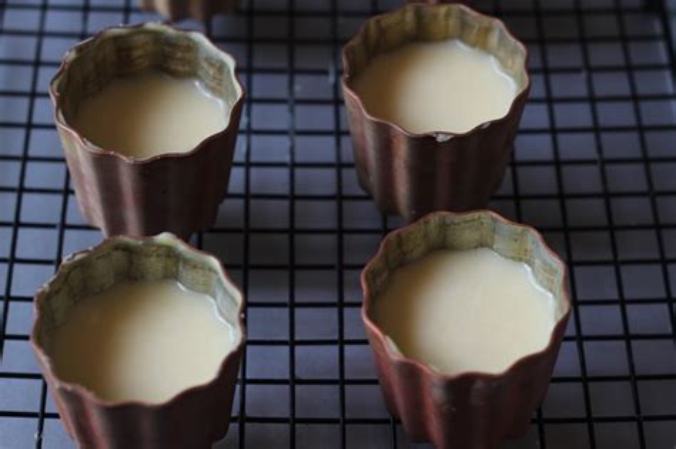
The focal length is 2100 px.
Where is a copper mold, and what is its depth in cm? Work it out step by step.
Location: (161, 174)
Edge pixels: (136, 26), (156, 231)
Size in pixels = √((156 - 136)² + (231 - 26)²) = 206 px
Actual size ≈ 5.7 cm
Distance = focal length × actual size / size in pixels = 2100 × 5.7 / 206 = 58.1 cm
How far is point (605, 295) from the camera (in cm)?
60.2
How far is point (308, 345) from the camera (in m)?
0.588
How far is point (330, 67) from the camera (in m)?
0.647
